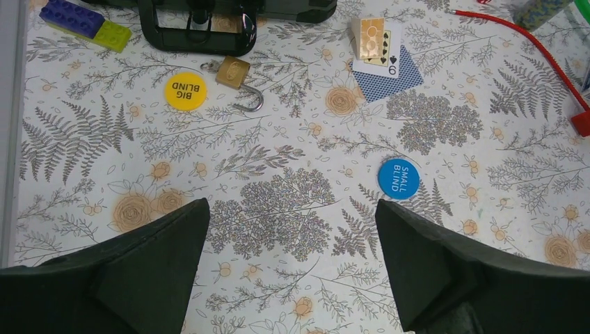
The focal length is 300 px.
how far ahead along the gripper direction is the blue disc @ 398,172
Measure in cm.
The blue disc @ 398,172 lies ahead of the gripper tips, along the gripper axis, by 15.0 cm.
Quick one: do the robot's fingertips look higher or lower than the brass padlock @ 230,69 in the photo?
The robot's fingertips are lower in the photo.
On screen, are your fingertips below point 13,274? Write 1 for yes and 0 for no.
0.
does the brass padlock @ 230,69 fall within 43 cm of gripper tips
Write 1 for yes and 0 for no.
1
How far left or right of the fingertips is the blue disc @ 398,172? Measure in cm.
Lining my fingers up with the blue disc @ 398,172 takes a sideways move of 12.5 cm to the right.
